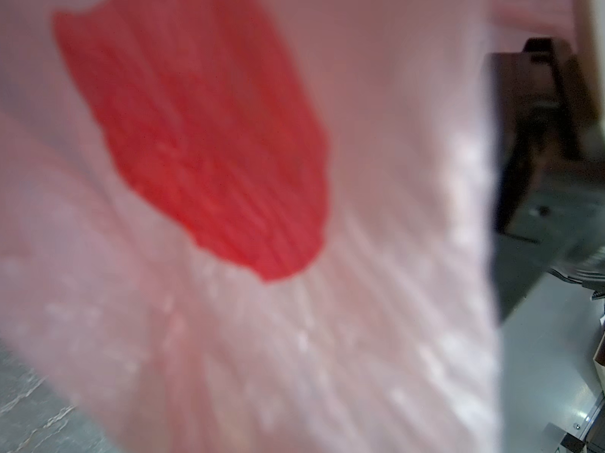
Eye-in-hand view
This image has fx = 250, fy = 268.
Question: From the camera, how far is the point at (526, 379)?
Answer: 17.2 inches

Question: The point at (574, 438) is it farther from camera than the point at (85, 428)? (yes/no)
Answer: Yes

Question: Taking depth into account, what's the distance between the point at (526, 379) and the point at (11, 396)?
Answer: 24.9 inches

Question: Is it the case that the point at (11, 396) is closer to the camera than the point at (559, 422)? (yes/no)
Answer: Yes

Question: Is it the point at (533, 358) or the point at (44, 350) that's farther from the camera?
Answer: The point at (533, 358)

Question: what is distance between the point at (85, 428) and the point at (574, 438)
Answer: 31.9 inches

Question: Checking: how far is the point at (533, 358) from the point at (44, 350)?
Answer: 25.0 inches

